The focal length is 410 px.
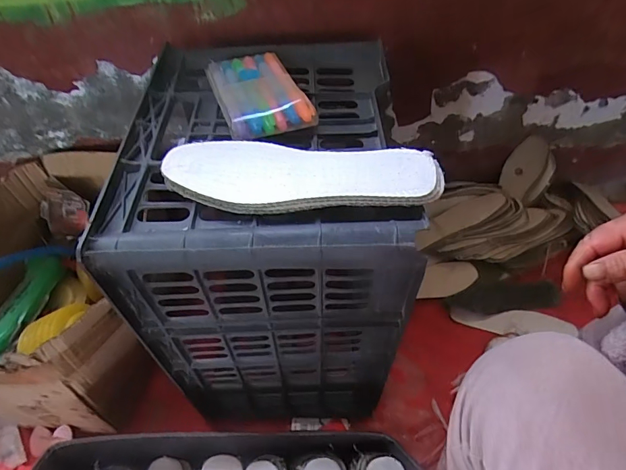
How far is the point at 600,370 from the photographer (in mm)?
283

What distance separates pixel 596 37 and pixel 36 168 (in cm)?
98.5

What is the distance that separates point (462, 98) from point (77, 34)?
64.0 centimetres

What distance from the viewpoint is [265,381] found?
0.557m

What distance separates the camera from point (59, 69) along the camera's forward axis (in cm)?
62.4

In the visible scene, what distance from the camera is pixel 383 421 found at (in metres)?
0.669

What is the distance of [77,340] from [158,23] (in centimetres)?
45.4

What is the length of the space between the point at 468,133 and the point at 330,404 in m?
0.578

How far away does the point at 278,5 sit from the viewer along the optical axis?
23.35 inches

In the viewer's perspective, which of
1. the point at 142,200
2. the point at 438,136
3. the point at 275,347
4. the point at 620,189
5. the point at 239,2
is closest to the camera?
the point at 142,200

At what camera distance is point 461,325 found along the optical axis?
76.7 centimetres

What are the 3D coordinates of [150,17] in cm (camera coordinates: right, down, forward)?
(-23.5, -31.4, 58.7)

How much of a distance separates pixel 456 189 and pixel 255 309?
0.620 meters

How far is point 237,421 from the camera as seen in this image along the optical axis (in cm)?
64.7

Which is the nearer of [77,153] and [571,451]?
[571,451]

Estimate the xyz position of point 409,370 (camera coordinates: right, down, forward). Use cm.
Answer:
(16.6, 23.3, 69.9)

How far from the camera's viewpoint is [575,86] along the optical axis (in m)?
0.764

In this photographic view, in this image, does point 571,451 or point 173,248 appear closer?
point 571,451

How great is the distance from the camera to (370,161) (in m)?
0.352

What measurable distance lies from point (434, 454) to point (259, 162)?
0.538 metres

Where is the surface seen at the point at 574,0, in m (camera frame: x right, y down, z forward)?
(0.409, -0.367, 0.635)

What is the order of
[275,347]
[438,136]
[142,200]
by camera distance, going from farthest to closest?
[438,136] → [275,347] → [142,200]

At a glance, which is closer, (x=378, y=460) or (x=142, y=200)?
(x=142, y=200)
